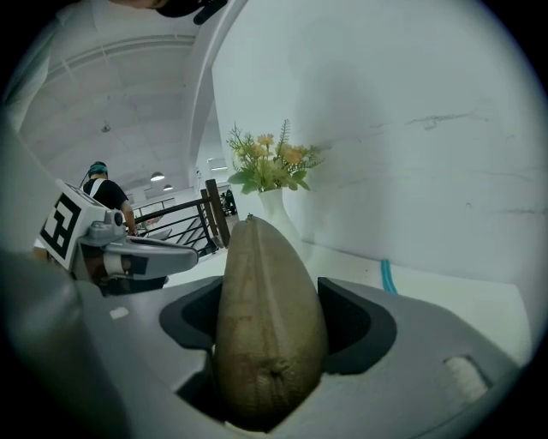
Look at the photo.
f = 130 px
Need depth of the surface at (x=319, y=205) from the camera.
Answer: About 345 mm
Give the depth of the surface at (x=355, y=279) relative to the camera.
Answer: About 222 mm
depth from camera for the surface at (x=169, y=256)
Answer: About 114 mm
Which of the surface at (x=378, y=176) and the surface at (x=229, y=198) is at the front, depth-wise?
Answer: The surface at (x=378, y=176)
